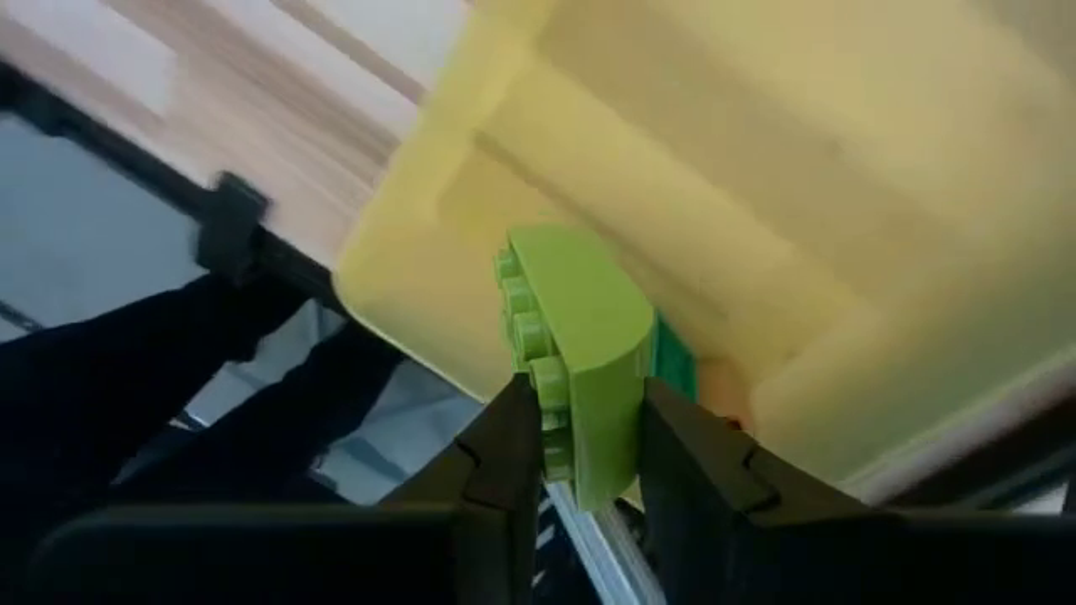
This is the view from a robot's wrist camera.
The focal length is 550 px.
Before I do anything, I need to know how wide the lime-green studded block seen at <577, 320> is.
2.0 centimetres
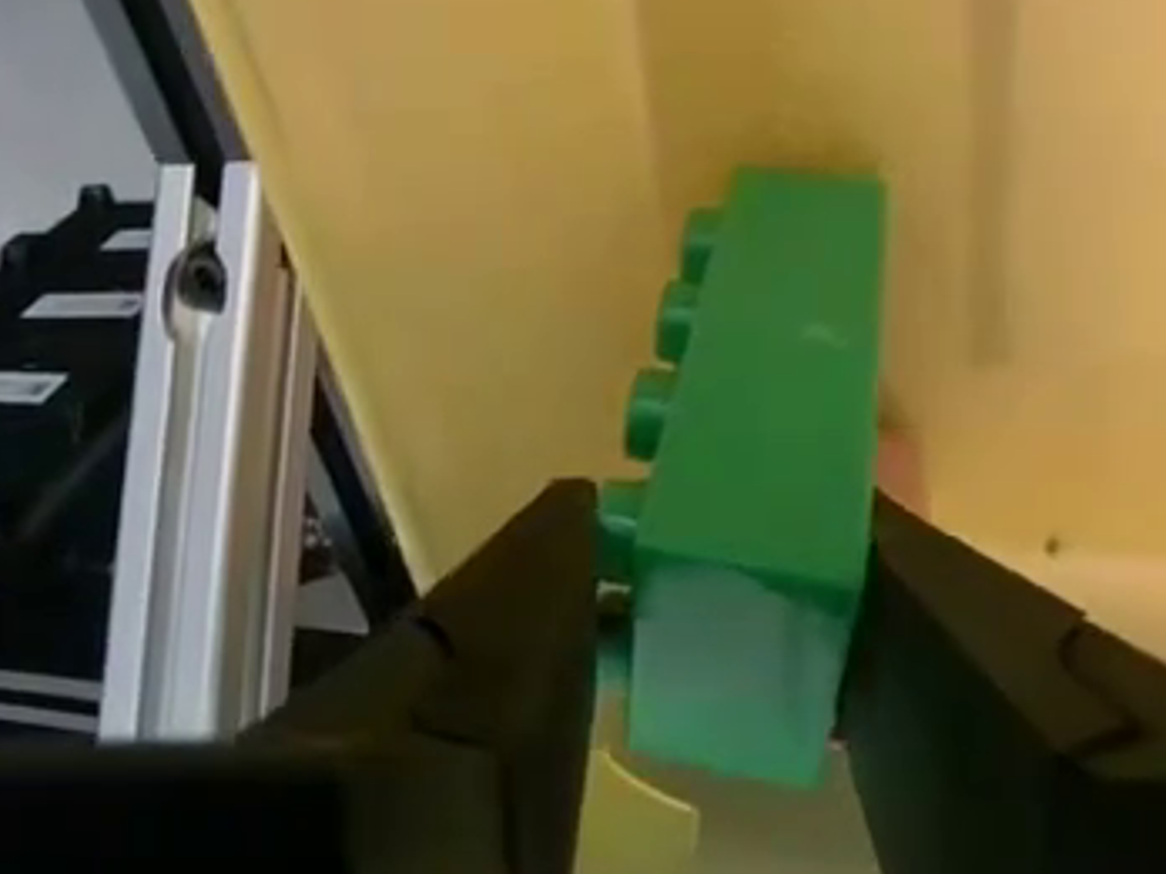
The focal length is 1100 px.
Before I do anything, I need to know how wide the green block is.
1.9 centimetres
